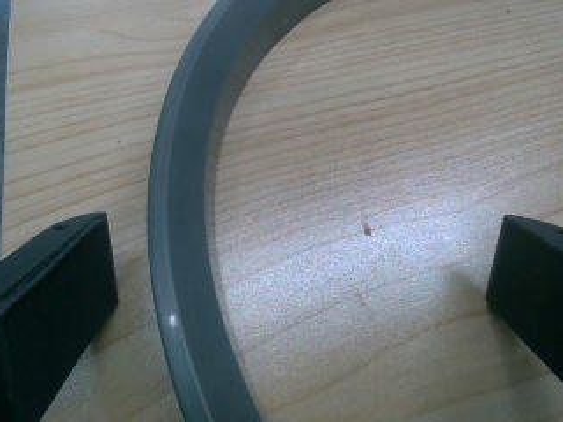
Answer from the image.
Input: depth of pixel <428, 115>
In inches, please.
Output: Roughly 4.9 in from the viewpoint.
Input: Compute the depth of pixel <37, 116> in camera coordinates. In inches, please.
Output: Depth: 4.7 in.
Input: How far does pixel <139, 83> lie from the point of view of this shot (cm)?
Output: The camera is 12.6 cm from pixel <139, 83>.
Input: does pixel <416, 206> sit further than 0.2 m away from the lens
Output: No.
